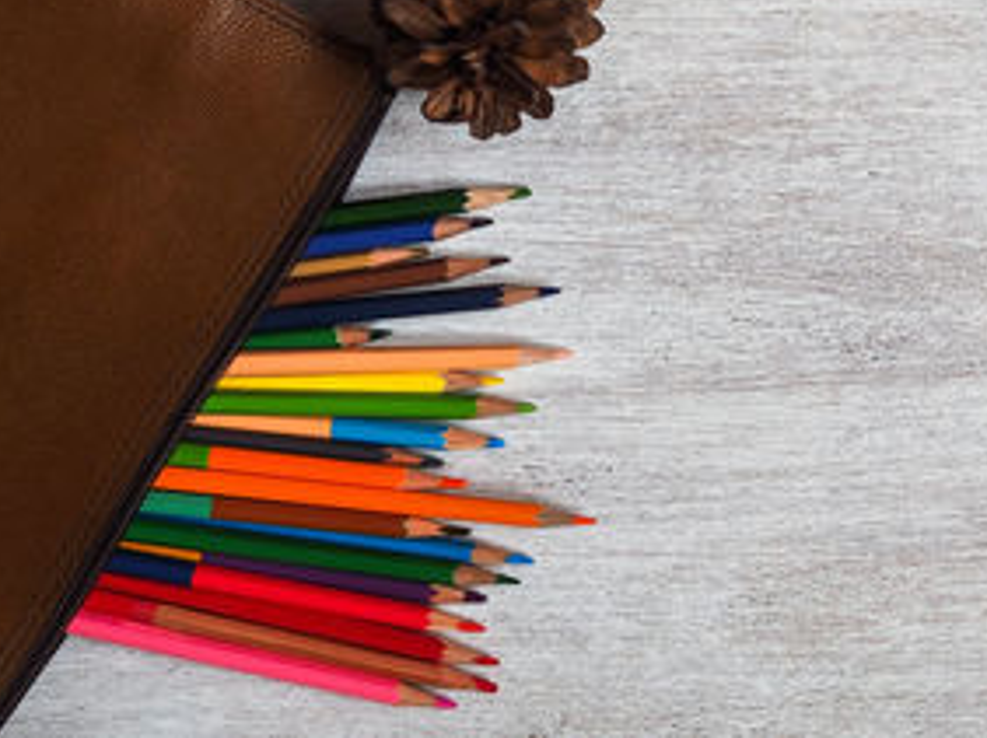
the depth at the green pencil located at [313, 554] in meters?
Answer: 0.557 m
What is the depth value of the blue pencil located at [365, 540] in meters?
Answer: 0.559 m
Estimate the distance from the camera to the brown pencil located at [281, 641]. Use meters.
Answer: 0.555 m
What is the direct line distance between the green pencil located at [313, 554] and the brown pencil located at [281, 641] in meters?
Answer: 0.029 m
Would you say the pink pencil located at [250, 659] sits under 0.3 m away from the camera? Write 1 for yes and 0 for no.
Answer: 0
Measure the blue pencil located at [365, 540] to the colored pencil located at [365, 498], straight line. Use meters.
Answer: 0.013 m
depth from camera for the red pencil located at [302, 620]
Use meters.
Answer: 0.558 m
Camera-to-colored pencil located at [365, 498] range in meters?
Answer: 0.557 m
